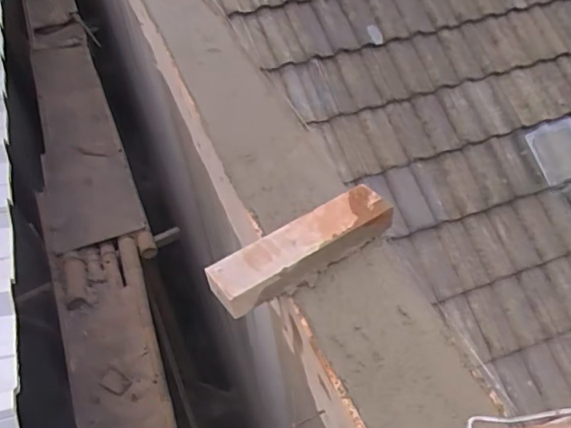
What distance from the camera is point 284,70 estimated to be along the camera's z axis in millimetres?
2332

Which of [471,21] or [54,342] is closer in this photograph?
[54,342]

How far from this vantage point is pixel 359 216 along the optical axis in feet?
2.041

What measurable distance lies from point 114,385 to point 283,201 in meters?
1.681

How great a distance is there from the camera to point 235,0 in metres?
2.391

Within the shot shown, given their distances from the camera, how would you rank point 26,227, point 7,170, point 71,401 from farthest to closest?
1. point 26,227
2. point 71,401
3. point 7,170

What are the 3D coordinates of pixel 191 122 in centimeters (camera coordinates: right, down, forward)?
(-16.2, -15.7, 92.7)

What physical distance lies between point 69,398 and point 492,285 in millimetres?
1814

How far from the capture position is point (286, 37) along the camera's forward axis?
2.265m

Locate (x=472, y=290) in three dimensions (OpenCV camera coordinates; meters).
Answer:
(0.824, 0.337, 2.269)

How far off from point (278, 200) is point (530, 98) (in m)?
2.134

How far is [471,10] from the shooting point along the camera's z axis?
2.500m

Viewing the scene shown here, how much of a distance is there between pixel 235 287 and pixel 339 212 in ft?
0.509

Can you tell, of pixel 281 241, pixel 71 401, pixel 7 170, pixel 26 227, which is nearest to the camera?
pixel 281 241

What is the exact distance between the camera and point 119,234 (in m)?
2.551

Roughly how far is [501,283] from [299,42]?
136.6 centimetres

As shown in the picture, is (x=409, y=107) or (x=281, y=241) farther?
(x=409, y=107)

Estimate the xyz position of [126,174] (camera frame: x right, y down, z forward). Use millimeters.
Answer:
(-842, -208, 2849)

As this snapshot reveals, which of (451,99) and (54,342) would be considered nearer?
(54,342)

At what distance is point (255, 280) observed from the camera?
55.6 centimetres

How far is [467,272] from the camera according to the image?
2306 millimetres

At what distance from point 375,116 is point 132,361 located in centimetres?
149.9

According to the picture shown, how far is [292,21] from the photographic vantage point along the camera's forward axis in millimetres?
2283
